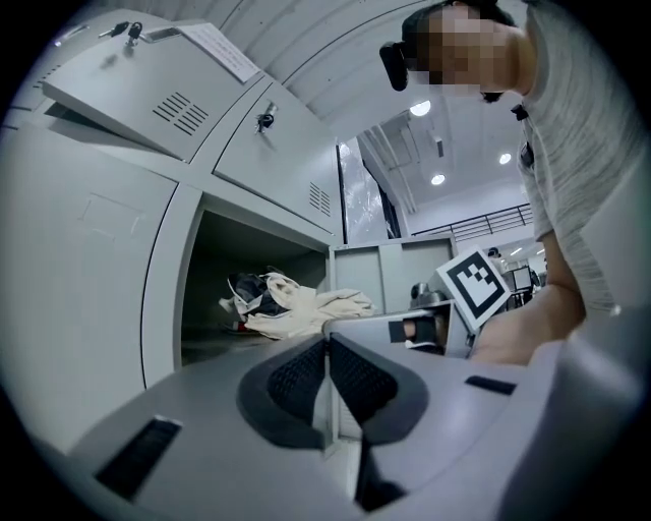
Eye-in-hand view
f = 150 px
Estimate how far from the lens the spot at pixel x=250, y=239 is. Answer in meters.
0.283
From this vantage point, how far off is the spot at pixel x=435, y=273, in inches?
5.4
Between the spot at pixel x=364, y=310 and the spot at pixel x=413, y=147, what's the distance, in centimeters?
521.0
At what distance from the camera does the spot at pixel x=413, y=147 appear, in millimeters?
3411
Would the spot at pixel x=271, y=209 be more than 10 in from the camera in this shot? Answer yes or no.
no
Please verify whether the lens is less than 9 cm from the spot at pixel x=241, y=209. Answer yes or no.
no
